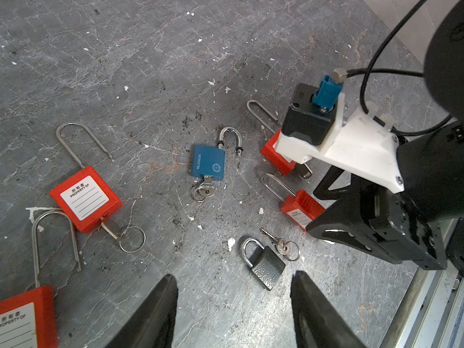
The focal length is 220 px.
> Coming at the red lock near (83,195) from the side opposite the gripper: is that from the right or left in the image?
Left.
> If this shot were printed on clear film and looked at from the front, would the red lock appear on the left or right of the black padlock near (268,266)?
Left.
